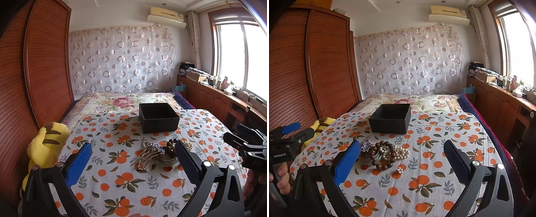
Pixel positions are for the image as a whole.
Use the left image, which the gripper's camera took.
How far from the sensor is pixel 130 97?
1.38 meters

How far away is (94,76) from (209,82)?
231.7 centimetres

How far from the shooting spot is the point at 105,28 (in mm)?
1515

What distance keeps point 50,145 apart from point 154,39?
235.5cm

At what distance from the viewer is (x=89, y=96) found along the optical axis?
134.0 cm

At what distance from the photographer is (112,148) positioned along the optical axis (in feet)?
0.95

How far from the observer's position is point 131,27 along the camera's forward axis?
61.73 inches

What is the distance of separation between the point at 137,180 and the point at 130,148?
106mm

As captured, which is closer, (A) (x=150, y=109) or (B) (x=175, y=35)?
(A) (x=150, y=109)

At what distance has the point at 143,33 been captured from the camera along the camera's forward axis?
1.65m

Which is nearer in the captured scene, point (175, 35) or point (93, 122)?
point (93, 122)

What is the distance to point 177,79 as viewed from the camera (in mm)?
2155

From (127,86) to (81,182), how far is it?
2146 millimetres

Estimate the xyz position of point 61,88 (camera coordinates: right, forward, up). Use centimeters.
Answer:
(-81.4, 92.3, 28.4)

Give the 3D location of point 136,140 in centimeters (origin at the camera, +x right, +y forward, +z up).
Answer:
(1.1, 31.9, -8.5)

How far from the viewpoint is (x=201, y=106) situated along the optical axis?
1506 mm

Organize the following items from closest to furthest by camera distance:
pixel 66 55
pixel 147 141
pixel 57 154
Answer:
pixel 147 141
pixel 57 154
pixel 66 55
